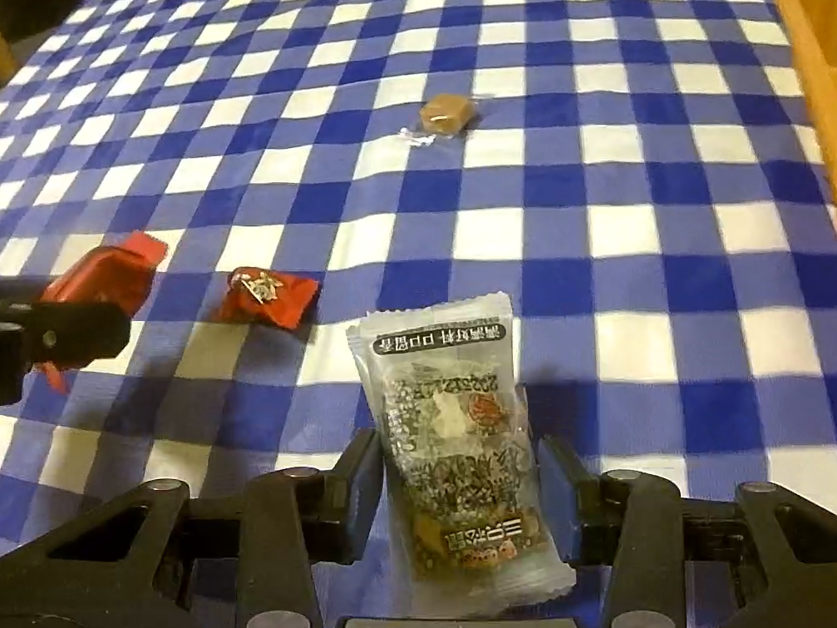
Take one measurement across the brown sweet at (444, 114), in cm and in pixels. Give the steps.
Actual span ≈ 2.6 cm
Edges: (420, 114), (474, 114)
Span in pixels = 474 − 420 = 54 px
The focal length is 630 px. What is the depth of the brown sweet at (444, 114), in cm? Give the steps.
Distance = focal length × actual span ÷ span in pixels = 630 × 2.6 ÷ 54 = 30.3 cm
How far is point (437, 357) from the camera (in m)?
0.143
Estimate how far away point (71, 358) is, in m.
0.154
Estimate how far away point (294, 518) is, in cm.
8.0
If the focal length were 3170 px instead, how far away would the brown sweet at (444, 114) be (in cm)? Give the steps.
Distance = focal length × actual span ÷ span in pixels = 3170 × 2.6 ÷ 54 = 152.6 cm
